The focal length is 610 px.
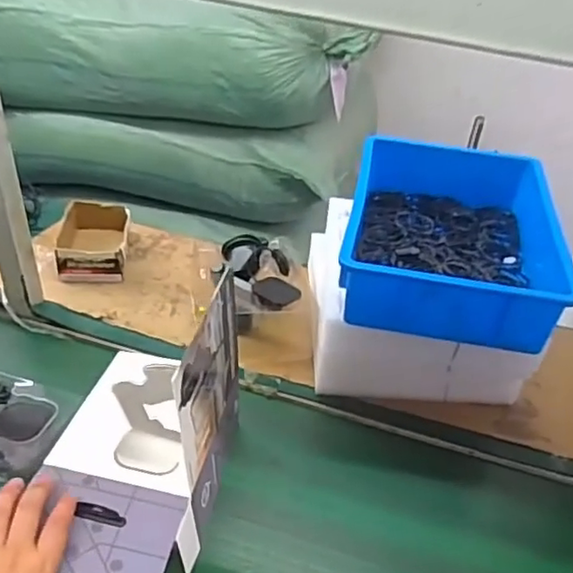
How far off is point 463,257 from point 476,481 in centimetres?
31.5

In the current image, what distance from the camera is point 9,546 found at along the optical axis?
48.0 cm

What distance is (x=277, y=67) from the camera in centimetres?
160.7

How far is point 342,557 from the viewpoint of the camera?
2.165 feet

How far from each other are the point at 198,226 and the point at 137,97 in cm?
37.7

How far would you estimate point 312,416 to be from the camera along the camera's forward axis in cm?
82.5

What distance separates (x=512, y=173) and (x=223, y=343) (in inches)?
24.68

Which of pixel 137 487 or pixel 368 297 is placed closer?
pixel 137 487

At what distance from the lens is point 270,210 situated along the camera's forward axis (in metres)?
1.84

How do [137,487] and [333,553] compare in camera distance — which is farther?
[333,553]

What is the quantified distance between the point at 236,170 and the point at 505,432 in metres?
1.20

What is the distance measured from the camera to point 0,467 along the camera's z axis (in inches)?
26.48

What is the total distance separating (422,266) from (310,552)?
408mm

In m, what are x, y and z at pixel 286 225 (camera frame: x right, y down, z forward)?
(0.002, -0.162, 1.846)

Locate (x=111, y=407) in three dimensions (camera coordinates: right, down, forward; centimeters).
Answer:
(-19.1, 13.6, 65.8)

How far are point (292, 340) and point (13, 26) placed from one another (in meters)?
1.32

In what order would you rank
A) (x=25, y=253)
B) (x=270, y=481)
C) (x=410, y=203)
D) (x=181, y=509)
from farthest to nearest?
1. (x=410, y=203)
2. (x=25, y=253)
3. (x=270, y=481)
4. (x=181, y=509)

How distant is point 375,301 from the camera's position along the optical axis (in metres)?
0.71

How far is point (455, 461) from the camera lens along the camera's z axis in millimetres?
812

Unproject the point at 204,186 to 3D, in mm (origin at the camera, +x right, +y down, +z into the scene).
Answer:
(-234, -270, 1846)

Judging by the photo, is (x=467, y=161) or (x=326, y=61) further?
(x=326, y=61)

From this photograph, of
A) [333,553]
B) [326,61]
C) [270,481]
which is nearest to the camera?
[333,553]

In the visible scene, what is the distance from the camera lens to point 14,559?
47.2 centimetres
